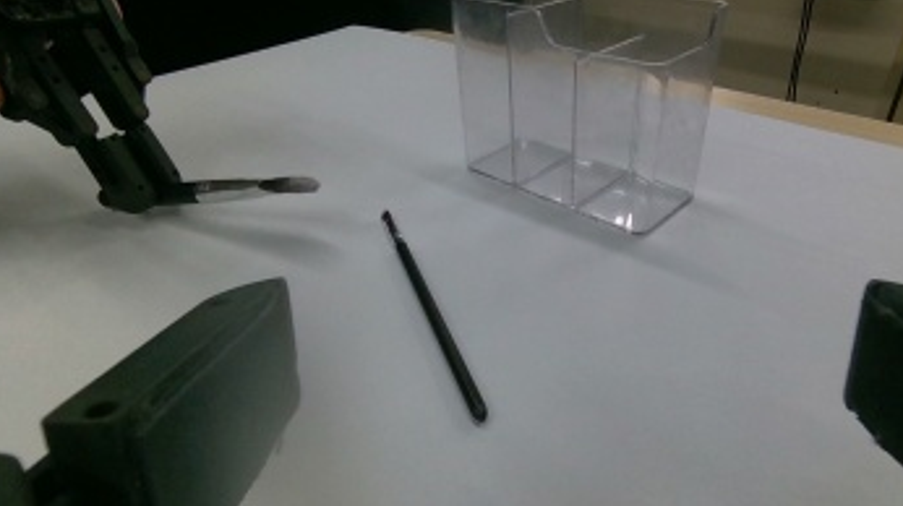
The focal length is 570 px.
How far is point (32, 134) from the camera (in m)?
0.42
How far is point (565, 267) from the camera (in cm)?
26.4
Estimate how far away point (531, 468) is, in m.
0.18
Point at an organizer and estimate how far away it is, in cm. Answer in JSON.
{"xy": [585, 58], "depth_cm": 25.0}
